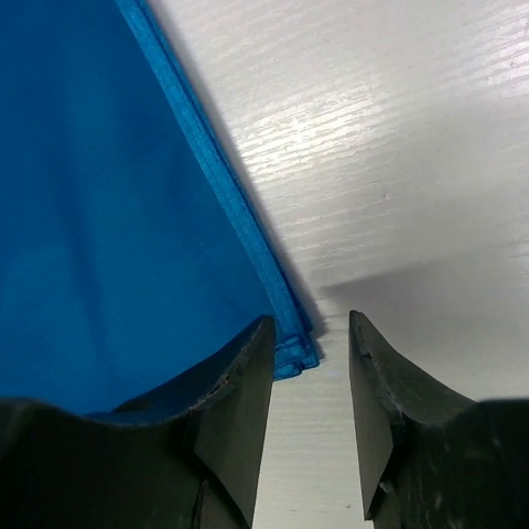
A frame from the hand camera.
(1) Side offset from my fingertips to the cloth at pixel (123,259)?
[A] right 82 mm
[B] left 82 mm
Solution: B
(2) How far should the end effector advance along its axis to be level with the cloth at pixel (123,259)?
[A] 29 mm
[B] 43 mm
[C] 63 mm
[D] 20 mm
Solution: B
